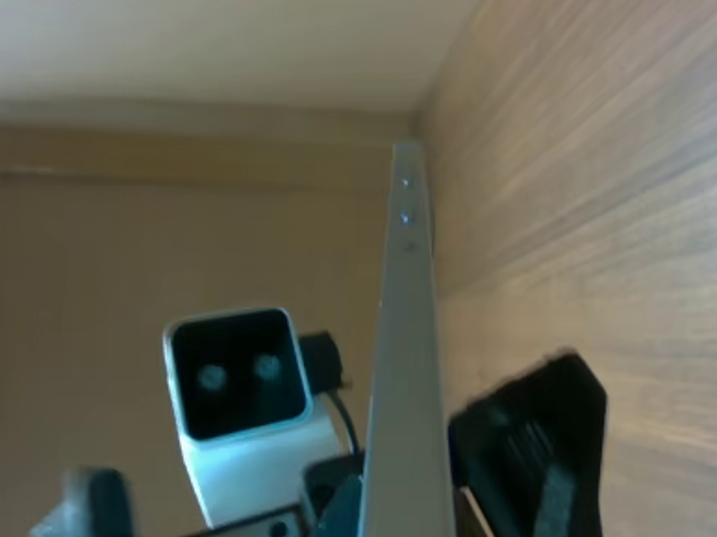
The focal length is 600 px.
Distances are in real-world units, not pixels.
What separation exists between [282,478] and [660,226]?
0.779 feet

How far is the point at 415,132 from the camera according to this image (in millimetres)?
848

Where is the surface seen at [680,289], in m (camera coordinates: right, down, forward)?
(0.165, 0.011, 0.294)

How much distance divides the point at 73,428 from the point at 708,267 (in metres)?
0.757

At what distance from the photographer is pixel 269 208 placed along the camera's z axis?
2.756ft

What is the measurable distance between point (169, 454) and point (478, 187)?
0.514 m

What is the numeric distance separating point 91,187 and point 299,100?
0.300m

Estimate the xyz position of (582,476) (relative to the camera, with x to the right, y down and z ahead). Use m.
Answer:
(0.052, 0.048, 0.134)

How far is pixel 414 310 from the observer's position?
0.336 ft

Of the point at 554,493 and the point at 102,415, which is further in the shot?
the point at 102,415

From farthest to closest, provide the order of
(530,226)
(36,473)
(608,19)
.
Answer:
1. (36,473)
2. (530,226)
3. (608,19)

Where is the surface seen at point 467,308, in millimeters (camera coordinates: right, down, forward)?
(116, 42, 628)

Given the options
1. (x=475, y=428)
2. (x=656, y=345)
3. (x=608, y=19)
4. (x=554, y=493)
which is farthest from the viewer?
(x=608, y=19)

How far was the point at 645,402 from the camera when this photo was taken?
12.73 inches

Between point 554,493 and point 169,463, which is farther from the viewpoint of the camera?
point 169,463

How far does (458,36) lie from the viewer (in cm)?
64.3

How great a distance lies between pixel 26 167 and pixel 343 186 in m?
0.418

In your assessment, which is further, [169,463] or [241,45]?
[169,463]

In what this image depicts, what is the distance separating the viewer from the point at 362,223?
33.30 inches

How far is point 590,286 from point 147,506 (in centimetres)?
63.3

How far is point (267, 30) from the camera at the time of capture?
0.631 metres

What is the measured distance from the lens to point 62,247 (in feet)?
2.681

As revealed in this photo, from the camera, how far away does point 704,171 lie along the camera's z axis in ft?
0.914
